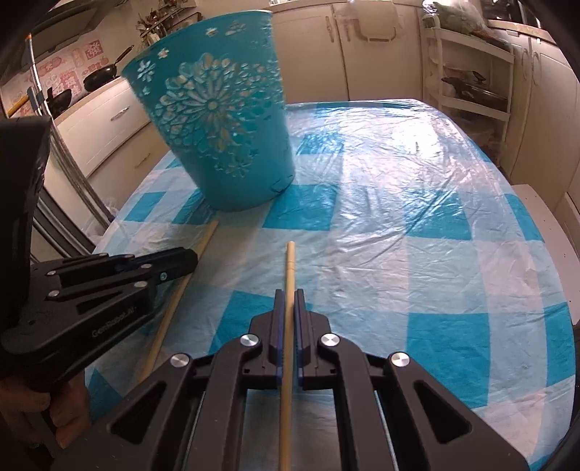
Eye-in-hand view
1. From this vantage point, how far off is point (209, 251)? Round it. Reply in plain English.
18 cm, roughly.
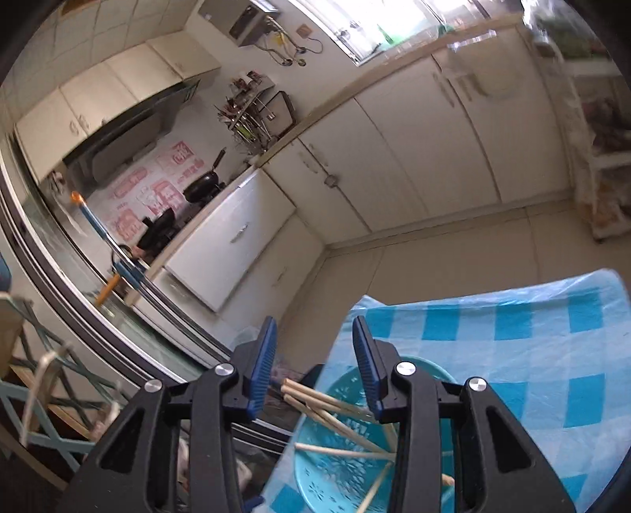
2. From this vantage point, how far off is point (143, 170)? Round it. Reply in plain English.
132 cm, roughly.
